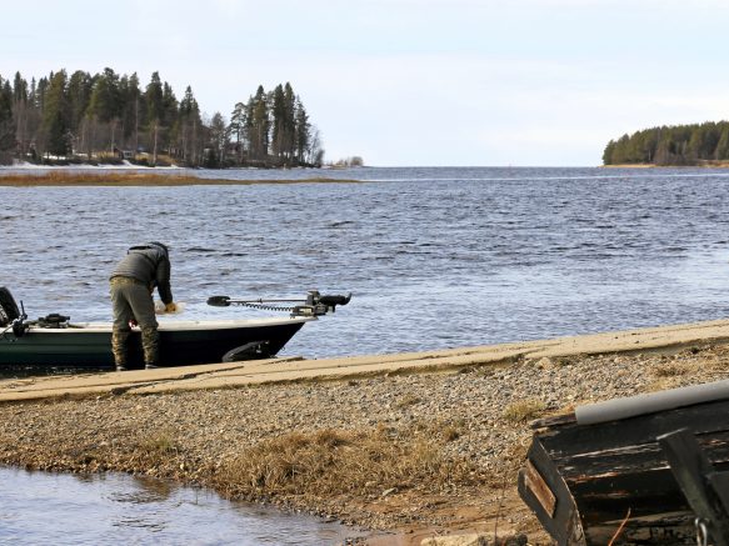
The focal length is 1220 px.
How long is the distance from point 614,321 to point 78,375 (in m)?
10.3

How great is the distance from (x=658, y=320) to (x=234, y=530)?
15096mm

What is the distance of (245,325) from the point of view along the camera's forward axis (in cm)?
1733

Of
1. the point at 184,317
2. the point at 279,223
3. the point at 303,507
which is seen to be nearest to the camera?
the point at 303,507

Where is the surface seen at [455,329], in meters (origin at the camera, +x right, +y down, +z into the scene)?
(1.61, 0.99, 21.54)

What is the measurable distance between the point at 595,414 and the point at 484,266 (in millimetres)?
30636

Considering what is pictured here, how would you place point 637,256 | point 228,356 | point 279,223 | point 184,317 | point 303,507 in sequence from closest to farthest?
point 303,507
point 228,356
point 184,317
point 637,256
point 279,223

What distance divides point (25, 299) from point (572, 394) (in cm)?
2049

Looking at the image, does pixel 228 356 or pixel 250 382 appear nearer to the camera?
pixel 250 382

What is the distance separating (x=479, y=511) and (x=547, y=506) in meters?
2.32

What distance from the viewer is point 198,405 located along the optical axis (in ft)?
40.5

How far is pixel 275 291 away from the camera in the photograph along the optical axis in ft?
99.1

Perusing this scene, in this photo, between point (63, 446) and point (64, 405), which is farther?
point (64, 405)

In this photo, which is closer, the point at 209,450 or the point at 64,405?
the point at 209,450

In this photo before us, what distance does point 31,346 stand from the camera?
18118 mm

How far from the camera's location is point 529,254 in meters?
40.6

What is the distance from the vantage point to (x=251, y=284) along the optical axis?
31984 millimetres

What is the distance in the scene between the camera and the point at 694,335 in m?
13.3

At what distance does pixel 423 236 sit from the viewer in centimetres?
5060

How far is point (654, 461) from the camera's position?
5.31 meters

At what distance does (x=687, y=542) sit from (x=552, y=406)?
4.62 m

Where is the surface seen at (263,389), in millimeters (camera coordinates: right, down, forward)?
(-1070, 1229, 12947)

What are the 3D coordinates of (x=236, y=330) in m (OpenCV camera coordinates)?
(-1.80, 0.81, 17.28)
